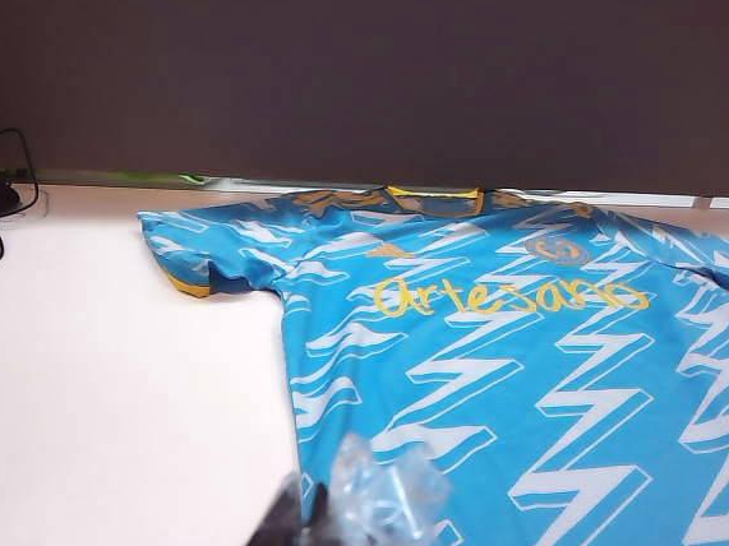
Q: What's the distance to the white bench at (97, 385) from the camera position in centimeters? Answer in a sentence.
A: I'd estimate 38.0 cm.
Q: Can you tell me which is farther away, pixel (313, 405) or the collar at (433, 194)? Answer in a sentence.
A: The collar at (433, 194) is deeper.
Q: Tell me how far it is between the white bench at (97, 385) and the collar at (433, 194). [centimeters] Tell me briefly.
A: Around 53.9 cm, point to point.
